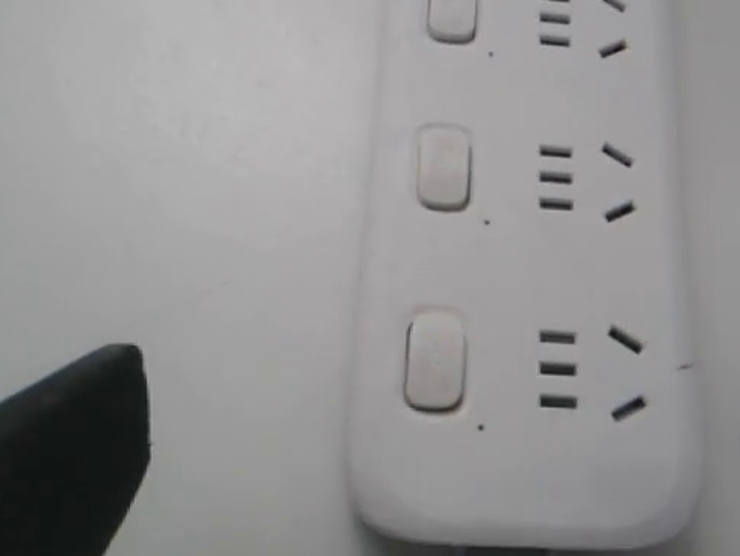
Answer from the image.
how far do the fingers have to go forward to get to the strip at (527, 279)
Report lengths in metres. 0.041
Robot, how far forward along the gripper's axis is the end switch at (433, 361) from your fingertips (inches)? 1.1
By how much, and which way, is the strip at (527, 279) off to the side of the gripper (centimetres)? right by 1.5
